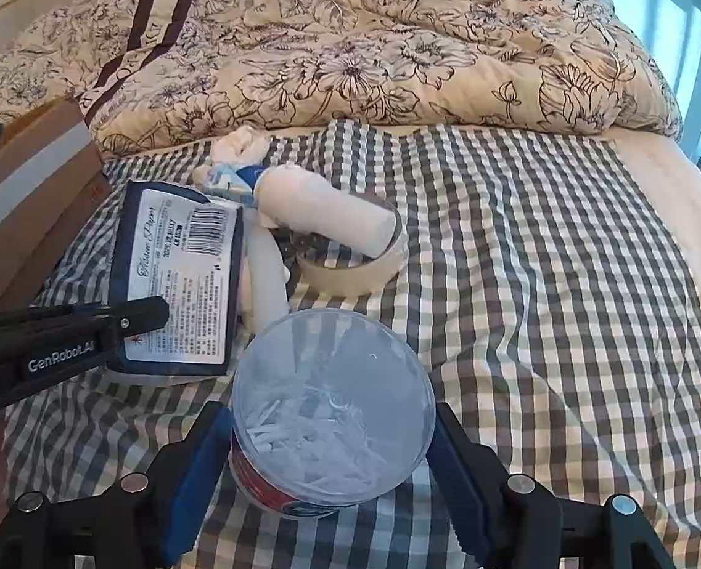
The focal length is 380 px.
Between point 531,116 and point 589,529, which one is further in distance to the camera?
point 531,116

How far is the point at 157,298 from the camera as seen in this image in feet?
0.603

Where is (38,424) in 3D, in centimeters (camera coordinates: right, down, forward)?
(-22.6, 9.9, 19.4)

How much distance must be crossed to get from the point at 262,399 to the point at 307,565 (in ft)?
0.352

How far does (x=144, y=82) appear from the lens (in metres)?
0.524

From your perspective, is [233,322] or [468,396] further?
[233,322]

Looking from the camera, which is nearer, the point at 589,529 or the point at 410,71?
the point at 589,529

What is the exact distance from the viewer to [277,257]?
0.767 ft

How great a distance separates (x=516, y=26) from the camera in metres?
0.412

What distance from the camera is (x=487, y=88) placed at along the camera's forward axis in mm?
372

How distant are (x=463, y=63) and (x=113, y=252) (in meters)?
0.415

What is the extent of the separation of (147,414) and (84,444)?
0.164 feet

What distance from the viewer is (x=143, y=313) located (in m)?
0.169

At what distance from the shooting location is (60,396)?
0.680ft

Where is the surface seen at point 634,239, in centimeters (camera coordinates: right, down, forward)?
(24.9, -4.4, 26.4)

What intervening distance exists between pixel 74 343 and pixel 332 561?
143mm

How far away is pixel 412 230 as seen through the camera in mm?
292
